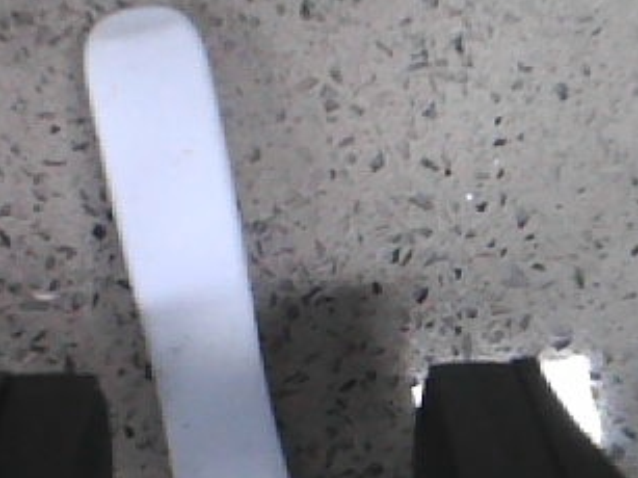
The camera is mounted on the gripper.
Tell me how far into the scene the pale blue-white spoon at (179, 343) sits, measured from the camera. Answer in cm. 14 centimetres.
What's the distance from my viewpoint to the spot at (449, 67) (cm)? 16 centimetres.
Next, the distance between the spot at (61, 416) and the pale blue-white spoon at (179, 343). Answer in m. 0.04 metres.
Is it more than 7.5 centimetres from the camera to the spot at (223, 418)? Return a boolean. True
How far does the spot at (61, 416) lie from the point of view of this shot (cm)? 10 centimetres.
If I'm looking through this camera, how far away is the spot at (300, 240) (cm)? 16 centimetres.
